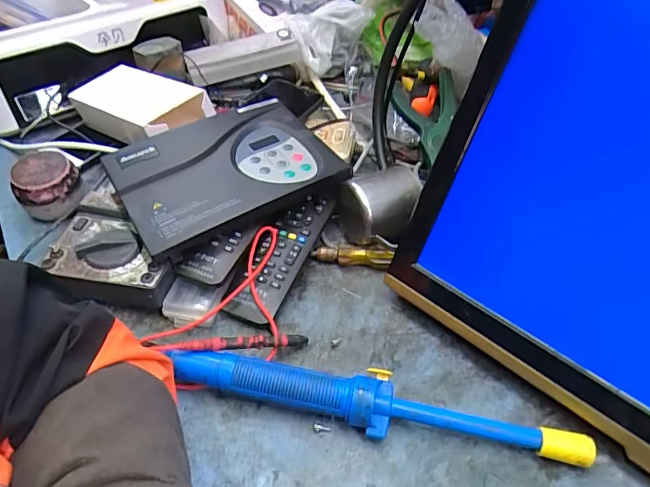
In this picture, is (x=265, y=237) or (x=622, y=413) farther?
(x=265, y=237)

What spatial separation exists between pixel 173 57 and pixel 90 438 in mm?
522

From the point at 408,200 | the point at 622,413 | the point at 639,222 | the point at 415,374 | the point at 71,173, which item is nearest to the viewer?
the point at 622,413

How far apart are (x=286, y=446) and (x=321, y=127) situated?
35.4 centimetres

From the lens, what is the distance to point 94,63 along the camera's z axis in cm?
59.7

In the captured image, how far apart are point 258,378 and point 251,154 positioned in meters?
0.23

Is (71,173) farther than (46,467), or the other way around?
(71,173)

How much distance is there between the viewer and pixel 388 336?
0.41 m

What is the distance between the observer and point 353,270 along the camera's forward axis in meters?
0.46

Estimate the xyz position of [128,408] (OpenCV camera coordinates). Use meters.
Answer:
(-0.102, 0.086, 0.250)

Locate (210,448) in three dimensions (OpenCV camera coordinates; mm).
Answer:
(-81, 144, 340)

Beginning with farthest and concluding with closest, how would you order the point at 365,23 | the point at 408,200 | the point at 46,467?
the point at 365,23, the point at 408,200, the point at 46,467

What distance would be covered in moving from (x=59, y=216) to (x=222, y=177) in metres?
0.19

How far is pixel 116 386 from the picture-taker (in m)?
0.26

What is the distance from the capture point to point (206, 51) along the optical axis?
2.116 ft

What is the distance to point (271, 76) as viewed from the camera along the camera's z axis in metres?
0.67

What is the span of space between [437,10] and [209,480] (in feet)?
1.61

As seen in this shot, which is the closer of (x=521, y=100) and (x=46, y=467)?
(x=46, y=467)

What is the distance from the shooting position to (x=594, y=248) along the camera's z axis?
23.63 inches

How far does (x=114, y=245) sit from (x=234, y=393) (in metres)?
0.17

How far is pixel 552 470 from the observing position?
32.8 centimetres

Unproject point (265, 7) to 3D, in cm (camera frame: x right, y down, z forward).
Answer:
(-8.3, -32.8, 67.0)

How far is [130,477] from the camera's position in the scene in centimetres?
22.3
